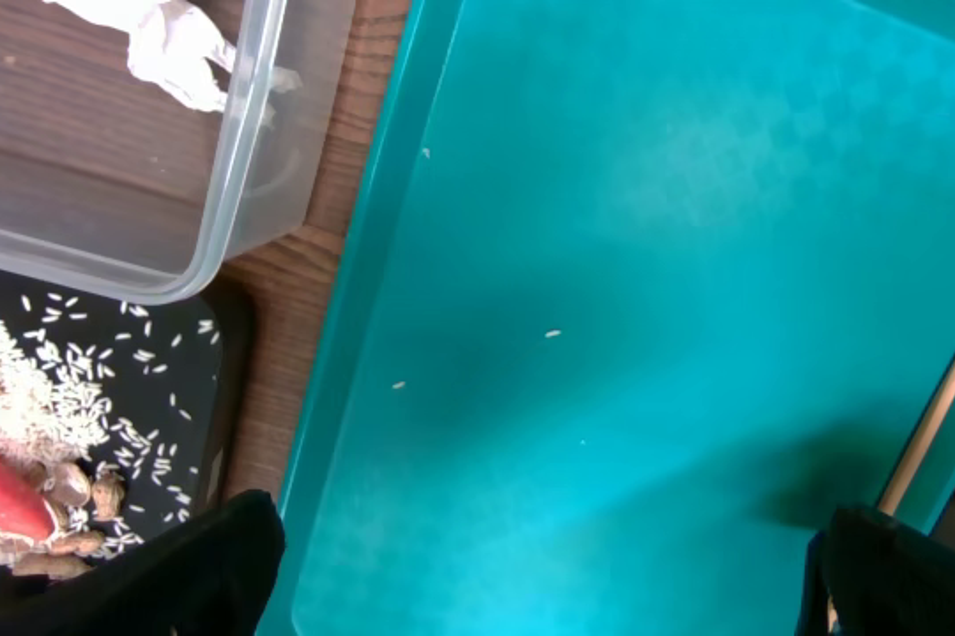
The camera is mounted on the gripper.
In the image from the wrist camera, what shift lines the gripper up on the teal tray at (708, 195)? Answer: 2.7 inches to the right, 0.4 inches up
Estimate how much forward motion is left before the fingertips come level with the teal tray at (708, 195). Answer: 7.1 inches
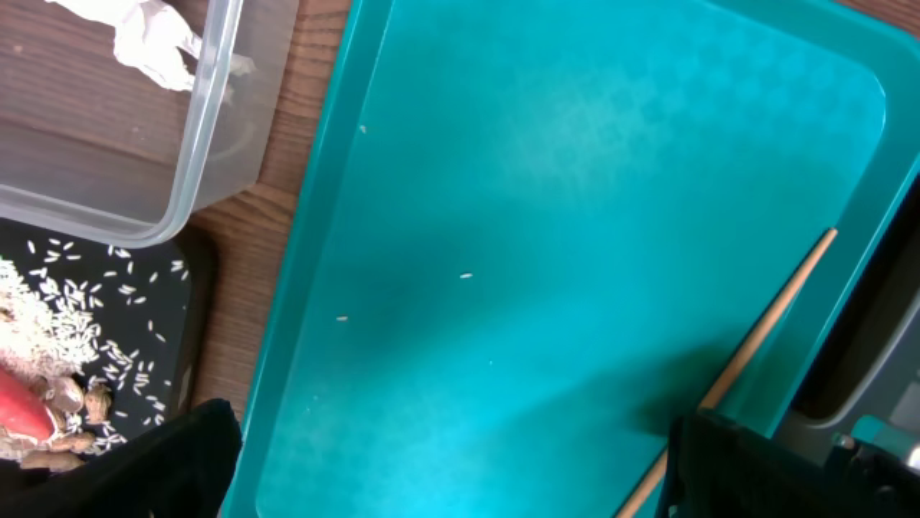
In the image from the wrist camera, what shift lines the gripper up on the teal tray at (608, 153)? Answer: 3.1 inches to the right, 0.5 inches up
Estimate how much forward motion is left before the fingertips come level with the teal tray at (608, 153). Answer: 7.1 inches
